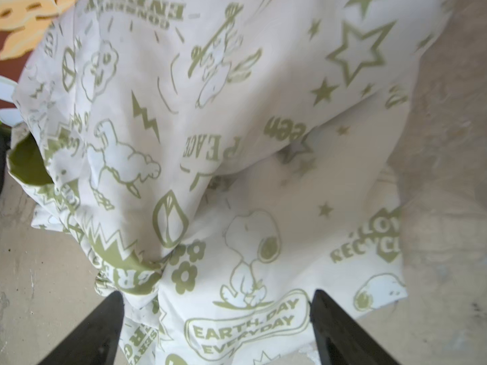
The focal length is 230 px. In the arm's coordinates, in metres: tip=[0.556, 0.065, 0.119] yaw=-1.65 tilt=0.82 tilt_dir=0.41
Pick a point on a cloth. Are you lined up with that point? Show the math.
Cloth: pixel (213, 101)
Going straight down, the gripper lands at: (240, 290)
Error right in the picture ≈ -0.001 m
Error up in the picture ≈ 0.087 m
Picture right, in the arm's axes = (cos(yaw), sin(yaw)) = (cos(-1.65), sin(-1.65)) = (-0.079, -0.997)
Picture up, in the arm's axes = (-sin(yaw), cos(yaw)) = (0.997, -0.079)
Move = error right * picture right + error up * picture up = -0.001 * (-0.079, -0.997) + 0.087 * (0.997, -0.079) = (0.087, -0.006) m
Target = tip + move = (0.556, 0.065) + (0.087, -0.006) = (0.643, 0.059) m
Distance to move = sqrt(0.087^2 + (-0.006)^2) = 0.087 m
Lined up (within 0.02 m)? 0.087 >= 0.02, so no
